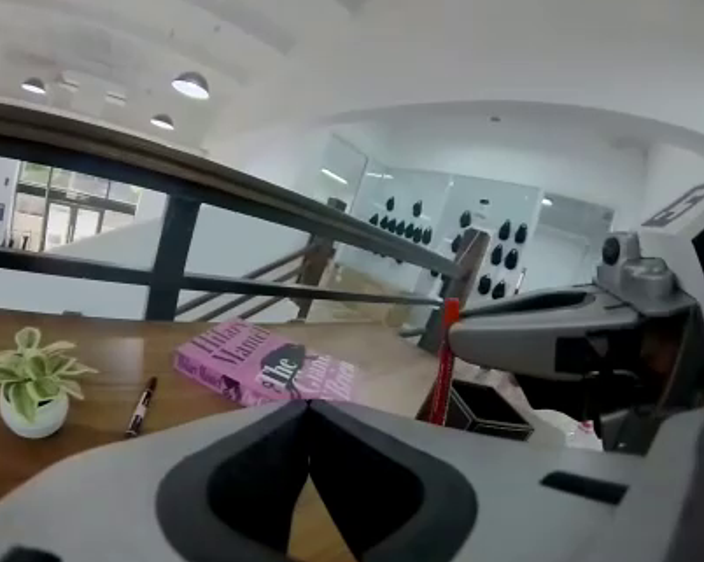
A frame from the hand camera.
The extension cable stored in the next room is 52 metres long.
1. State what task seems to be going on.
A robot arm seems to be putting a red pen or marker into a black holder.
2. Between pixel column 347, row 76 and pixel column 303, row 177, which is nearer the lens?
Pixel column 347, row 76, by the look of it.
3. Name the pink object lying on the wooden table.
A Hilary Mantel book
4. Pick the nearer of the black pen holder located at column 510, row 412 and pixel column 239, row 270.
The black pen holder located at column 510, row 412, I think.
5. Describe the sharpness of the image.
Slightly blurry and soft
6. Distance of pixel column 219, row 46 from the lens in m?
Its depth is about 2.87 meters.
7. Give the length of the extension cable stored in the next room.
The extension cable is 52 metres long.
